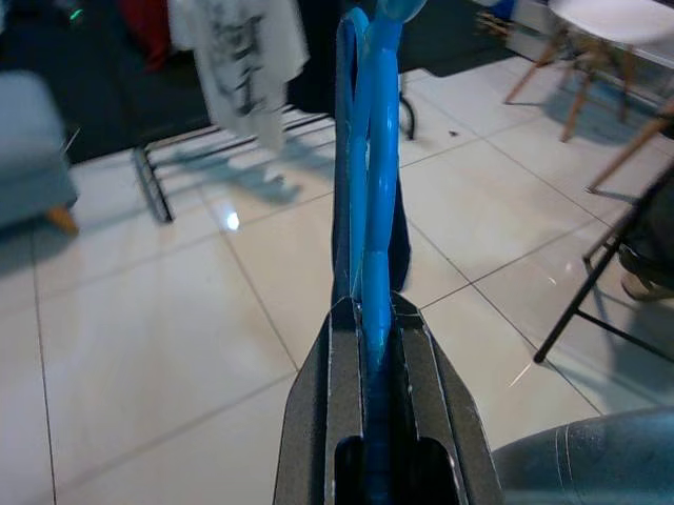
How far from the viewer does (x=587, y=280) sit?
0.907 meters

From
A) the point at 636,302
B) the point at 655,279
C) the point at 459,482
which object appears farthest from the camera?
the point at 636,302

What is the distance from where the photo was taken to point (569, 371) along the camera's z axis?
1.039m

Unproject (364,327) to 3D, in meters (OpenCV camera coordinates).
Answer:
(0.005, 0.015, 0.084)

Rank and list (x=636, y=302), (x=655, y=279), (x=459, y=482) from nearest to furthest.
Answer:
1. (x=459, y=482)
2. (x=655, y=279)
3. (x=636, y=302)

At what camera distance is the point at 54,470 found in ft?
2.862

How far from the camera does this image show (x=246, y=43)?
4.093 feet

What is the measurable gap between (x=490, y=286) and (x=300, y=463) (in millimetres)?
1242

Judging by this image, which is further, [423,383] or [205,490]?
[205,490]

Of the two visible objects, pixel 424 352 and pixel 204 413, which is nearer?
pixel 424 352

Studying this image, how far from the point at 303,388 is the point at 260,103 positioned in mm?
1437

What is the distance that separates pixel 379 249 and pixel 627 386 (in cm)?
119.0

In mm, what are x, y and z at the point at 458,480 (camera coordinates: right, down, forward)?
(18, 34, 63)

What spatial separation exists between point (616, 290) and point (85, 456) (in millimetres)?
1390

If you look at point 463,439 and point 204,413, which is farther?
point 204,413

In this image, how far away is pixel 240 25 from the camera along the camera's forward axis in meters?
1.214

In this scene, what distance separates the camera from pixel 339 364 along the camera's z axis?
0.241 ft

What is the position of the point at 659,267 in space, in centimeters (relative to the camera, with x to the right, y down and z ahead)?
(62.8, 3.3, 83.3)

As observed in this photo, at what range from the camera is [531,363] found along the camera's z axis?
3.474ft

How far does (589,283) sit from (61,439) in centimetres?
117.8

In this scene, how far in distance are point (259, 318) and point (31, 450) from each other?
557 millimetres

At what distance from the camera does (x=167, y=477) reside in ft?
2.856

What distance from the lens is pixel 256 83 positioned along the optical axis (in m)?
1.346
